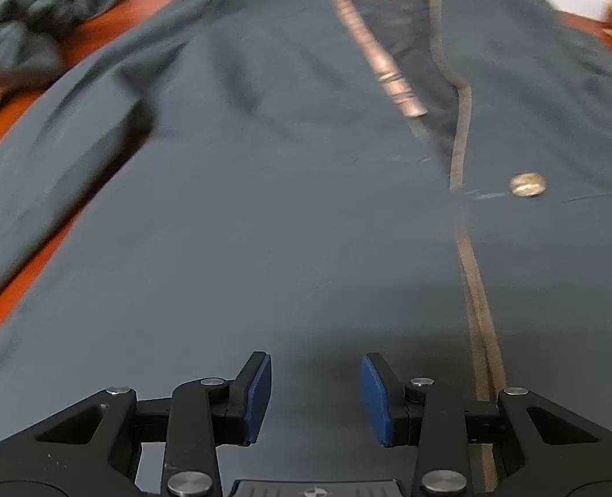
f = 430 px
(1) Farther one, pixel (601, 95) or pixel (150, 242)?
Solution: pixel (601, 95)
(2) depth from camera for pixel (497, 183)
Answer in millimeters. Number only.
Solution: 294
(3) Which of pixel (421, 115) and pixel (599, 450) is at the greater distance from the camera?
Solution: pixel (421, 115)
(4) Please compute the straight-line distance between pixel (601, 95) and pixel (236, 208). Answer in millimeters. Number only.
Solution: 353
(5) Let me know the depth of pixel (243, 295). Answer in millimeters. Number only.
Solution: 246
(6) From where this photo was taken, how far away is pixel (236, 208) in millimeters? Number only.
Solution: 278
